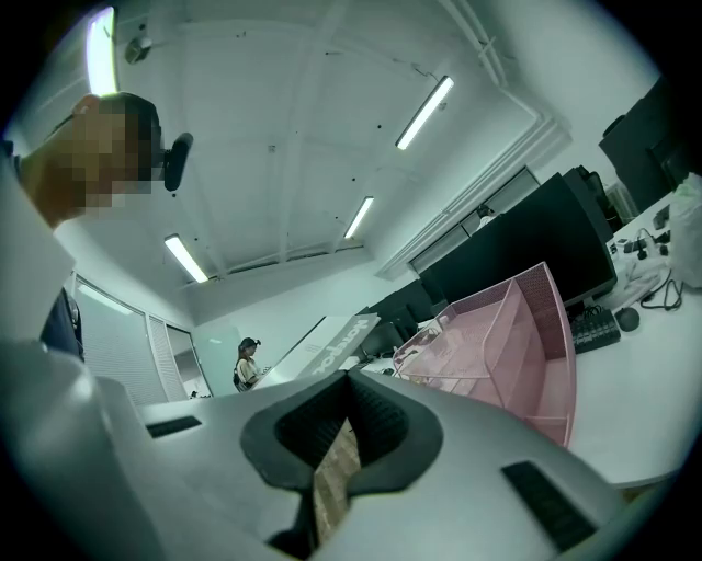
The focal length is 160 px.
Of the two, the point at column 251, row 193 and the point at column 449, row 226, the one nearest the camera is the point at column 251, row 193.
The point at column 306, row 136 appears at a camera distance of 5.4 feet.
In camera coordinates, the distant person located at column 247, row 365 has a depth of 5.3 feet.
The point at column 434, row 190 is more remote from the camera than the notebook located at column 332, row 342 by 8.1 feet.
